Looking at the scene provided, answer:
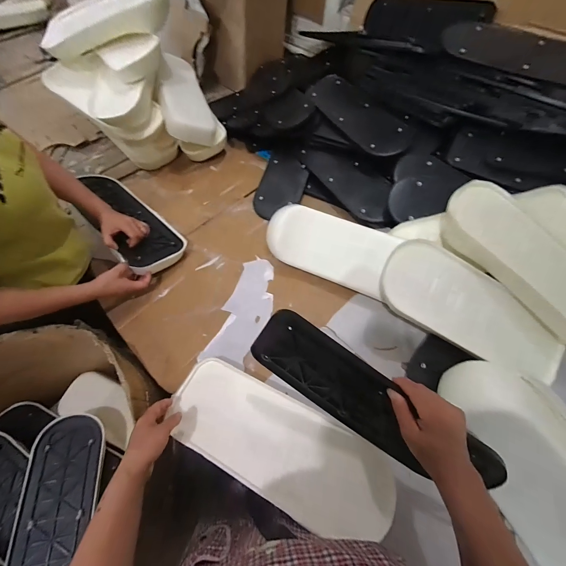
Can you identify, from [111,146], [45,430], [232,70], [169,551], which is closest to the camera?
[169,551]

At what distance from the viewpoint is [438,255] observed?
57.8cm

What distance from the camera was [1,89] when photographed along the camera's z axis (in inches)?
47.63

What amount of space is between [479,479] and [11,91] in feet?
6.496

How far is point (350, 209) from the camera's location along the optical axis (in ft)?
2.730

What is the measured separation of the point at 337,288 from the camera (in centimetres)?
74.3

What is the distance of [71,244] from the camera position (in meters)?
0.649

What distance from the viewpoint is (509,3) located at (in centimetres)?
80.2

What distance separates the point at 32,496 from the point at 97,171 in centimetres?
94.7

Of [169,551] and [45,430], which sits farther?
[45,430]

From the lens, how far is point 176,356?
67.5cm

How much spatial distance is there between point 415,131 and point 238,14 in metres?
0.782

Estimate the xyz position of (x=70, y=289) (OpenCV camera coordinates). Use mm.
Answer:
(-462, 13, 614)

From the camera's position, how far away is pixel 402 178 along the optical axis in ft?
2.549

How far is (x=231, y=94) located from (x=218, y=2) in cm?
30.2

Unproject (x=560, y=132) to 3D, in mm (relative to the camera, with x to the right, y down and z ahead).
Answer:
(697, -378, 711)

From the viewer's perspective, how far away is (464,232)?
0.598 meters

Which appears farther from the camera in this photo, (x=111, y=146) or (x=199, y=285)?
(x=111, y=146)

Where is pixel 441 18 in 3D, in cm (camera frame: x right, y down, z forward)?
(45.9, -76.8, 82.2)

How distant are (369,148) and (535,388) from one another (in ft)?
2.278

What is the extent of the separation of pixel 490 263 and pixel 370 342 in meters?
0.303

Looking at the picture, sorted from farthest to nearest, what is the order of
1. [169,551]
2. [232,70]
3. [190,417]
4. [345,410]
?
[232,70], [169,551], [190,417], [345,410]

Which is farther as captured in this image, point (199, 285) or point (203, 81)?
point (203, 81)
